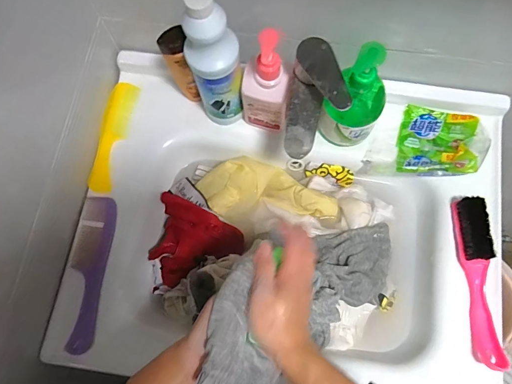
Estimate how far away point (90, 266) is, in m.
0.478
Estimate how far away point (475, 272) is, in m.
0.451
